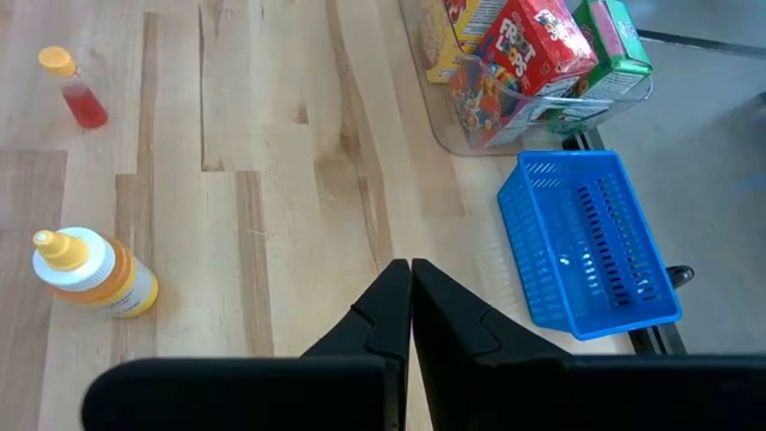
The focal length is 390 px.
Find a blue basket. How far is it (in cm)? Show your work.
Location: (600, 293)
Endpoints: (516, 260), (645, 223)
Apparent size = √((645 − 516)² + (260 − 223)²) = 134 px
Real size ≈ 11.7 cm
Distance from the camera = focal length × real size / apparent size = 390 × 11.7 / 134 = 34.1 cm
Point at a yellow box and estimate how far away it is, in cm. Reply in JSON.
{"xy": [456, 23], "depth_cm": 33.9}
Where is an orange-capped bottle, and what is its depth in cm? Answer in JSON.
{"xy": [91, 269], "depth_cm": 17.5}
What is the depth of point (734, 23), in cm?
220.6
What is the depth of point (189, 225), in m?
0.284
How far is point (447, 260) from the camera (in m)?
0.334
